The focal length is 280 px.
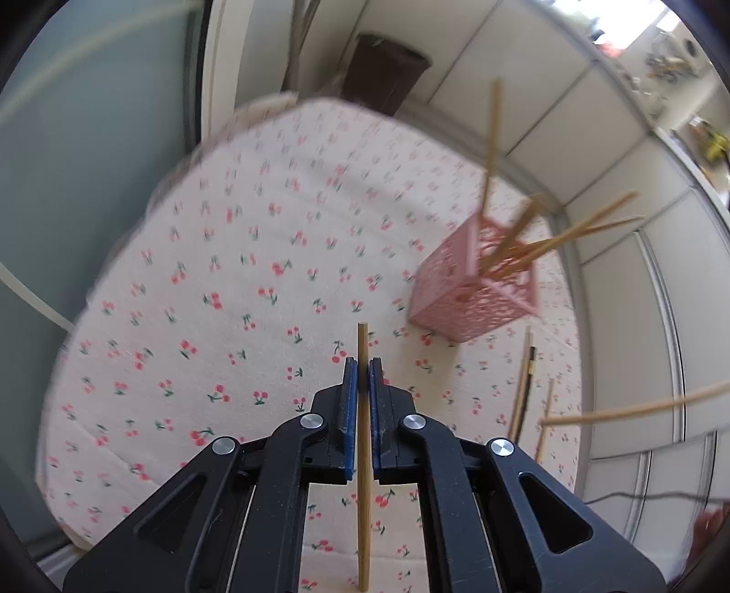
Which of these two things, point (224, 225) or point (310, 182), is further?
point (310, 182)

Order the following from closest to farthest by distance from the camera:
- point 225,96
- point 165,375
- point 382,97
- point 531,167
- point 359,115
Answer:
point 165,375
point 225,96
point 359,115
point 382,97
point 531,167

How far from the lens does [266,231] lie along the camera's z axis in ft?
0.82

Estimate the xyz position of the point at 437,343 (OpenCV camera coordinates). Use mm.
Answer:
(71, 45, 270)

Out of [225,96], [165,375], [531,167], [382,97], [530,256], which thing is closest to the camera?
[165,375]

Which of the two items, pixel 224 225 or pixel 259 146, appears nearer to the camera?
pixel 224 225

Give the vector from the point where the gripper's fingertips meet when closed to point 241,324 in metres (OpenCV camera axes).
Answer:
(-0.098, -0.014, 0.078)

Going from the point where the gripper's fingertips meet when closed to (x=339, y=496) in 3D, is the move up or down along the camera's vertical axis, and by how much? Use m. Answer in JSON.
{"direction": "down", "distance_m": 0.124}

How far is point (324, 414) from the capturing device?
0.08m

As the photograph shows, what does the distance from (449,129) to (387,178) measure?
941 mm

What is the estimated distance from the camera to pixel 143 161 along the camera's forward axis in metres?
0.20

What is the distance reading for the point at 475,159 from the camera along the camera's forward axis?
1.04 meters

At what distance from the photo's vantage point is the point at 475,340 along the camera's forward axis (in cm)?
29.0

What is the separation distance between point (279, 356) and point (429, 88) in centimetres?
113.4

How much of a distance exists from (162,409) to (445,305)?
0.24 meters

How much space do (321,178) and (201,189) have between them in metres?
0.14

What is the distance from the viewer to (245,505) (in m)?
0.05

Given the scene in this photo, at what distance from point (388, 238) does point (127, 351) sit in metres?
0.28

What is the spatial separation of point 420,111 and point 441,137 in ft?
0.46

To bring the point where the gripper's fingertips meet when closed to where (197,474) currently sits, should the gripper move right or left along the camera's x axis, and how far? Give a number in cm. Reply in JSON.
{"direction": "left", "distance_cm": 3.9}

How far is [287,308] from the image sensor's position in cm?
22.8

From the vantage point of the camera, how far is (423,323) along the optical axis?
264mm

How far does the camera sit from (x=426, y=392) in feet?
0.80

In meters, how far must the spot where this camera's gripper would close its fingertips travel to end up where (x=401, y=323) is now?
0.14

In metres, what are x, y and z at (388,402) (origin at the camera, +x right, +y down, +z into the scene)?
(0.007, 0.034, 0.087)

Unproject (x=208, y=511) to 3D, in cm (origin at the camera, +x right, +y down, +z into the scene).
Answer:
(-3.2, 4.3, 3.8)

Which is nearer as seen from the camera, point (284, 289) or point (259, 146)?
point (284, 289)
